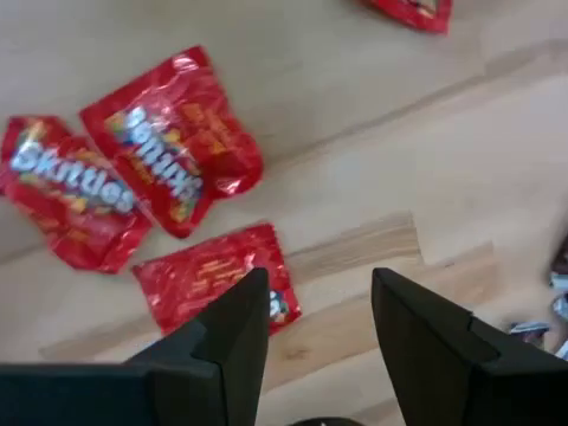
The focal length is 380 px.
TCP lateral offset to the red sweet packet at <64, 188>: left: 0.118 meters
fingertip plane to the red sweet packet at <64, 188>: 0.081 meters
